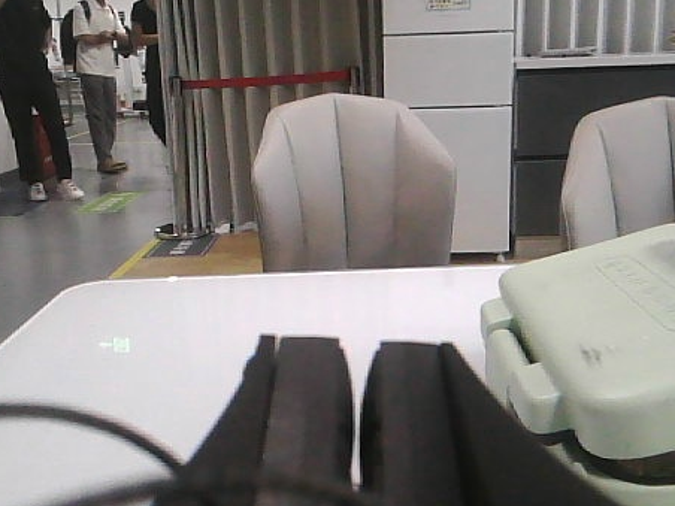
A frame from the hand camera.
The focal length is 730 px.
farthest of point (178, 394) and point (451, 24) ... Point (451, 24)
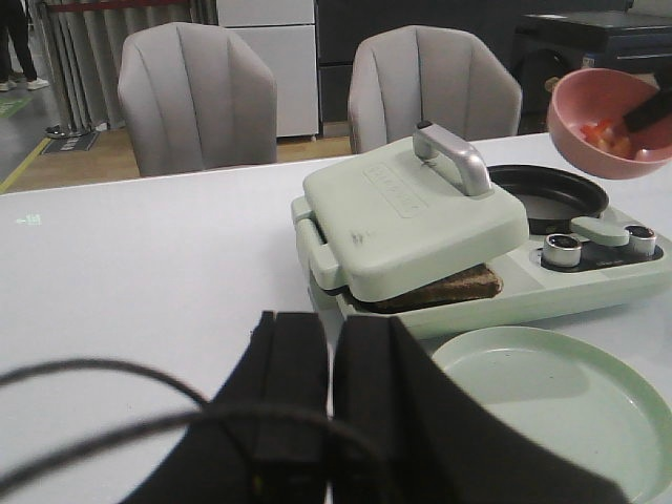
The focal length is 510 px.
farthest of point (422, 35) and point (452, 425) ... Point (422, 35)
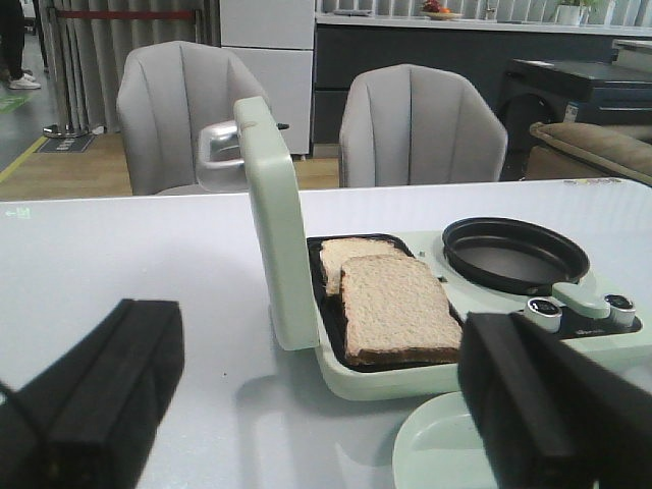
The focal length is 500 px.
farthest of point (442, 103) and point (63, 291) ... Point (442, 103)
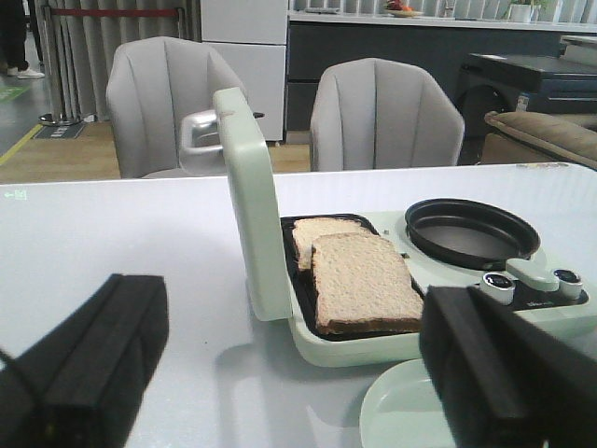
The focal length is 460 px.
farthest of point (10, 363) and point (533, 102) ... Point (533, 102)
